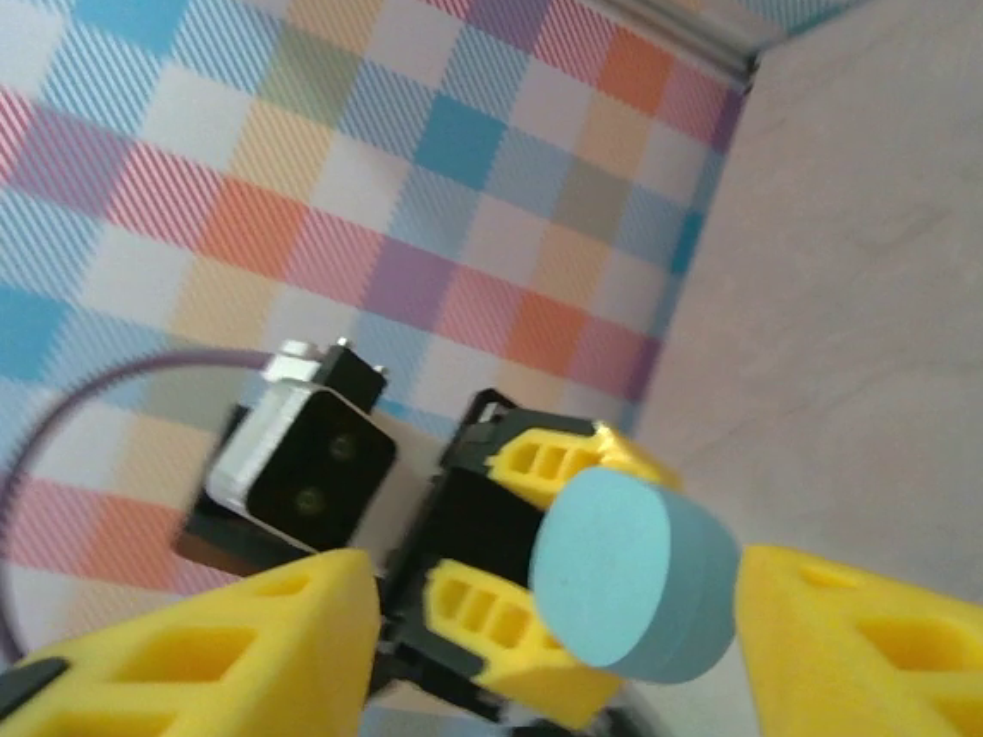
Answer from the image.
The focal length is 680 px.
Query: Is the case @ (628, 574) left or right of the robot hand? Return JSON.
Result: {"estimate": "right"}
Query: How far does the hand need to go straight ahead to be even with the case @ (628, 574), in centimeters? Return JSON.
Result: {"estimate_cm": 3.3}
